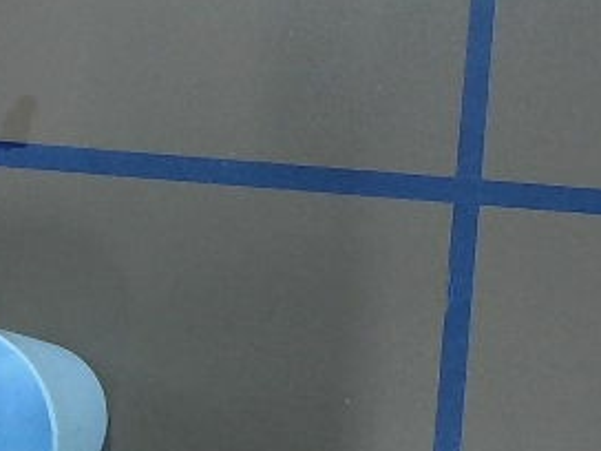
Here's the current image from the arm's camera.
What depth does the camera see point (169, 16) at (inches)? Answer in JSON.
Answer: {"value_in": 16.1}
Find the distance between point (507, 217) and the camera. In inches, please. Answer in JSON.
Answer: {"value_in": 15.3}
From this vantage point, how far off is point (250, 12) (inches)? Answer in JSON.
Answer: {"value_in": 15.9}
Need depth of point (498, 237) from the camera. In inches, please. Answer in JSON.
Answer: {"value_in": 15.3}
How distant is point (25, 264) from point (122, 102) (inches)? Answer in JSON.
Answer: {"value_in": 2.8}
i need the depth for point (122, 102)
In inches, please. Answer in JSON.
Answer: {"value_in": 16.1}
